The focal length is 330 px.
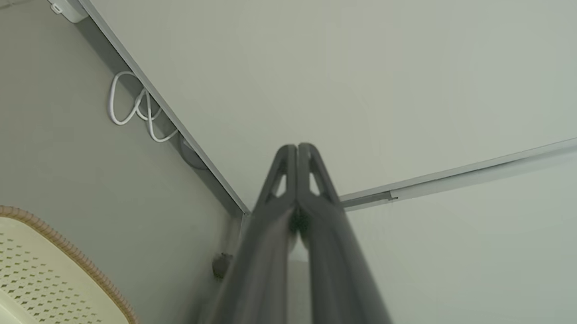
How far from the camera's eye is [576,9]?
53.9 cm

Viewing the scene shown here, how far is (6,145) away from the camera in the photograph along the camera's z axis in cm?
51.3

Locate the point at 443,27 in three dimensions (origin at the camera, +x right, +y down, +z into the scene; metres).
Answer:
(0.299, -0.259, 0.584)

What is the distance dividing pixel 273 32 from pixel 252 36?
0.044m

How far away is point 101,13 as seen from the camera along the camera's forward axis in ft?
2.021

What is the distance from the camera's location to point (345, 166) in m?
0.826

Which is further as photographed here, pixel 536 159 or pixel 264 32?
pixel 536 159

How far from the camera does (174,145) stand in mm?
875

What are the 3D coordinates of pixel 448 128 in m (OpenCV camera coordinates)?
(0.373, -0.077, 0.730)

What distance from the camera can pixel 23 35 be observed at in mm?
577

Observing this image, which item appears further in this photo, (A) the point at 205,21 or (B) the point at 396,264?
(B) the point at 396,264

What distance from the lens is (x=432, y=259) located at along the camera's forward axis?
40.64 inches

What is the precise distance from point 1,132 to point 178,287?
0.454 m

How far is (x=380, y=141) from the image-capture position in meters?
0.767

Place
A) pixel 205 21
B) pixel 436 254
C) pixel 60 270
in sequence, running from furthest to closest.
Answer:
pixel 436 254
pixel 205 21
pixel 60 270

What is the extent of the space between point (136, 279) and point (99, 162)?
9.50 inches

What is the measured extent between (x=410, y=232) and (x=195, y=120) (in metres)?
0.686

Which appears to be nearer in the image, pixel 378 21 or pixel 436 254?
pixel 378 21

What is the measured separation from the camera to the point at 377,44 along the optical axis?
61.6 centimetres

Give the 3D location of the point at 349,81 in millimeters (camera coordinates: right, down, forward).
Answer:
(130, -172, 673)

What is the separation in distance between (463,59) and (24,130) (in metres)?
0.811

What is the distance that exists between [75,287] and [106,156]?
0.326 meters

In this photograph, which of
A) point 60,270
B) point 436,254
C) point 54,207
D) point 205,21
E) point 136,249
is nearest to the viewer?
point 60,270
